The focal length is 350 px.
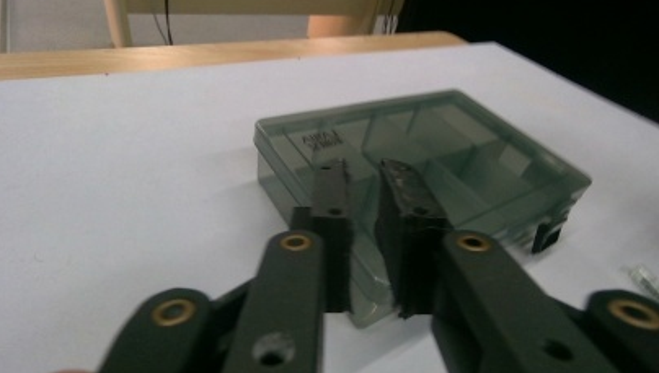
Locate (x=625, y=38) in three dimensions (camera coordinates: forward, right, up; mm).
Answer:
(858, 717, 360)

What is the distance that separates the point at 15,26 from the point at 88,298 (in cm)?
232.2

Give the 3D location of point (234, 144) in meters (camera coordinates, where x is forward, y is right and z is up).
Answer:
(0.275, -0.075, 0.033)

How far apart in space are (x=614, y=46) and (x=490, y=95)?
2.313ft

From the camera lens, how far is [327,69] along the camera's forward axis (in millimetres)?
410

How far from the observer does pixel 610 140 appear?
41.2 centimetres

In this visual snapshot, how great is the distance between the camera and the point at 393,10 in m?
1.829

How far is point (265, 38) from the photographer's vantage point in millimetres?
2155

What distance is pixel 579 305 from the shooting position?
225 millimetres

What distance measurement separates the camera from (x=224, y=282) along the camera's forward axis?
0.617ft

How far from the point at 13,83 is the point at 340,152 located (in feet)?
0.897

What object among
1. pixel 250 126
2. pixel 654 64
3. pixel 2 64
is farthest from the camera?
pixel 654 64

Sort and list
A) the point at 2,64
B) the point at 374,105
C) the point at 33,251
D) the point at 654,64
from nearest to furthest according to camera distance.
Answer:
the point at 33,251, the point at 374,105, the point at 2,64, the point at 654,64

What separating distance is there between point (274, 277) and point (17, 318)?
0.538 ft

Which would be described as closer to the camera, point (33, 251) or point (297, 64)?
point (33, 251)

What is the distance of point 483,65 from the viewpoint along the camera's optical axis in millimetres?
519

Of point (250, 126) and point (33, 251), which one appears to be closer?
point (33, 251)

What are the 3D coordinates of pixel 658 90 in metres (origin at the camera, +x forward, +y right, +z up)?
(0.823, 0.761, 0.223)

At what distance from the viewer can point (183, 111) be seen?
29.4cm

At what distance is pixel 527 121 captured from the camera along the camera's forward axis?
41.1 cm

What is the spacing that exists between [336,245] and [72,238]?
17.9 centimetres

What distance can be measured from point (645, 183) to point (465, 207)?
0.914 feet

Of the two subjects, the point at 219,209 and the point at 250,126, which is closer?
the point at 219,209
